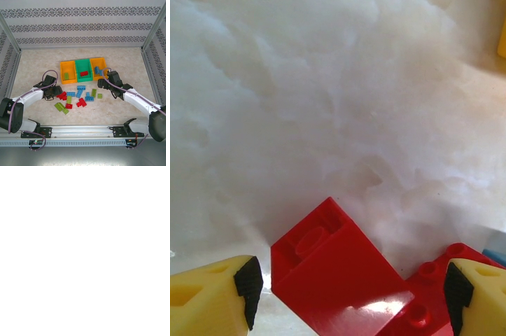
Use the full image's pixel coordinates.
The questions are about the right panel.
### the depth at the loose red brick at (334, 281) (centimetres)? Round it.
8

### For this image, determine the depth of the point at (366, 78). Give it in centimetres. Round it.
11

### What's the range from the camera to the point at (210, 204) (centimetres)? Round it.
10

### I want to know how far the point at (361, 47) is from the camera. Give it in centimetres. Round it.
11

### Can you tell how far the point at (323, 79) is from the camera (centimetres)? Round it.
11

